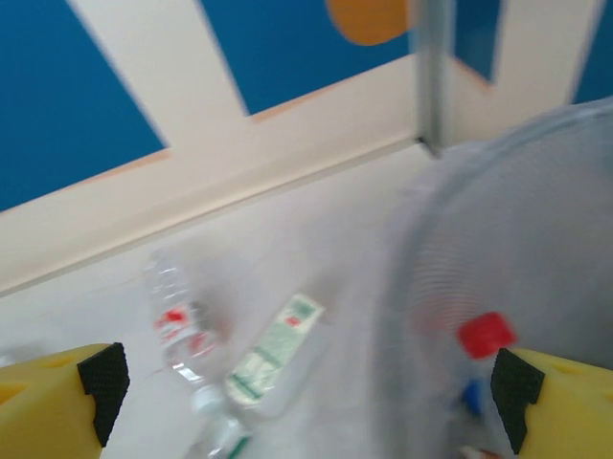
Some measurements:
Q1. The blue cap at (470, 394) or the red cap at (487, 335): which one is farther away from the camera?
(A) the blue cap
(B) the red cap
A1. A

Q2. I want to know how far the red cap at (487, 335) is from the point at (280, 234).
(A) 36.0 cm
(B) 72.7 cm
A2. A

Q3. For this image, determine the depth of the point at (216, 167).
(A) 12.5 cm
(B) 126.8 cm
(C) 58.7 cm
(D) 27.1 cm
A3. C

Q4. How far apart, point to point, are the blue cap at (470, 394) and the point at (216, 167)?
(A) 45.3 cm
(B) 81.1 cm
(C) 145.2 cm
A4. A

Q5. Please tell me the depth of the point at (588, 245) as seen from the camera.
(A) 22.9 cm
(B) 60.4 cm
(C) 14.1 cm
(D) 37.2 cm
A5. A

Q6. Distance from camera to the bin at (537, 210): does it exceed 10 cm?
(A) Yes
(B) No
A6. A

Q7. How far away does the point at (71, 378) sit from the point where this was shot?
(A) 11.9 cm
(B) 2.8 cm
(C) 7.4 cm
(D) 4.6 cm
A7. C

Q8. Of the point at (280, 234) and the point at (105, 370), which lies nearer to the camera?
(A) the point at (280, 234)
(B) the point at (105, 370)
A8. B

